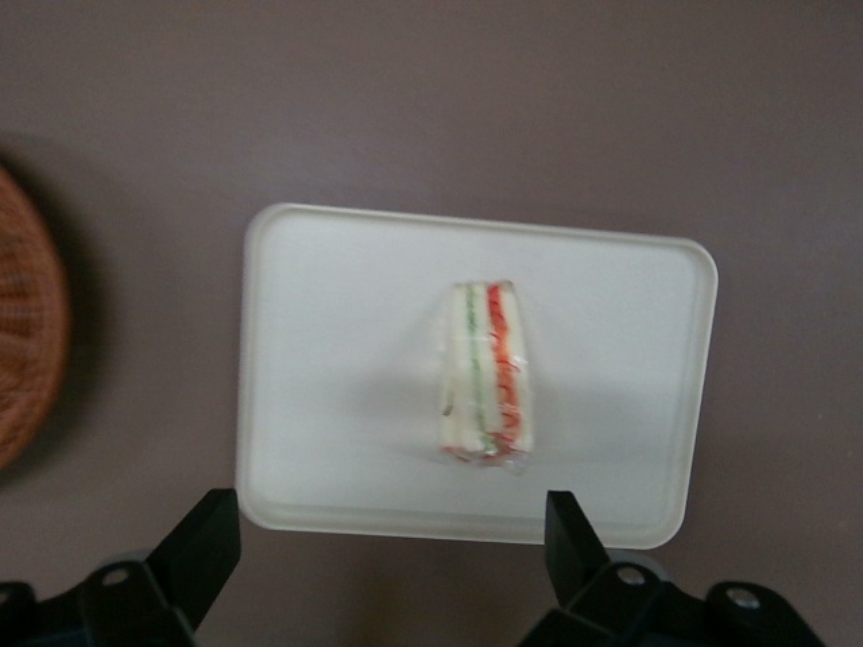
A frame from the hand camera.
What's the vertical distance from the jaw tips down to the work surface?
To bring its tips level with the work surface, the hand must descend 26.4 cm.
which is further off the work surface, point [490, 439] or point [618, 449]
Of point [490, 439] and point [618, 449], point [490, 439] is higher.
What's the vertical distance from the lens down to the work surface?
The camera is 42.1 cm above the work surface.
